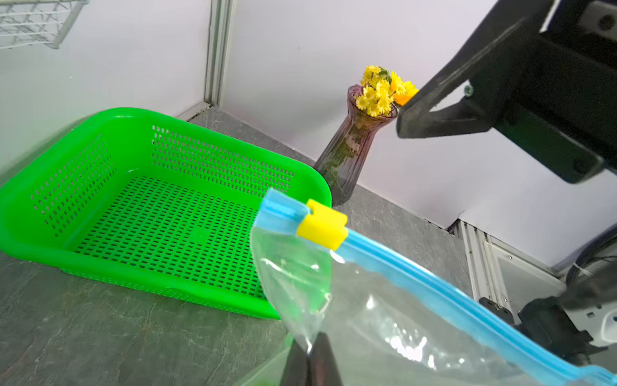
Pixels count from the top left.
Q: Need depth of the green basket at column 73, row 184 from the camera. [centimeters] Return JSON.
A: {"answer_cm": 35.1}
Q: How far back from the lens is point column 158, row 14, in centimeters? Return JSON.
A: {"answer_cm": 46.6}
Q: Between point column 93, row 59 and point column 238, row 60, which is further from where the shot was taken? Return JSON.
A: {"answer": "point column 238, row 60"}
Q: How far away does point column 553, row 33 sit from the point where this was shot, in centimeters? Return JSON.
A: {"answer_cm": 11.9}
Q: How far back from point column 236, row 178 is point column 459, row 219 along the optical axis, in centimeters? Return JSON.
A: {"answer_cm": 24.5}
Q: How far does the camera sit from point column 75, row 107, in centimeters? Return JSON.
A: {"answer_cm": 39.8}
